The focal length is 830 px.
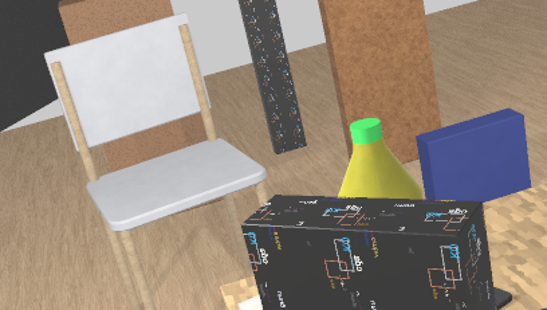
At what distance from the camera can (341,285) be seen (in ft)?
2.16

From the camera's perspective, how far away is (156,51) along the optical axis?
244.3 cm

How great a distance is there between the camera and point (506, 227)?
121.3cm

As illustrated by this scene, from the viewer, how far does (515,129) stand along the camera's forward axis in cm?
272.7

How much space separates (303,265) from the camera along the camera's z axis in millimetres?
669

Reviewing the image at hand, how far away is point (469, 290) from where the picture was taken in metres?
0.61

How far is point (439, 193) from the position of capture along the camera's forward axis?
2.73 m
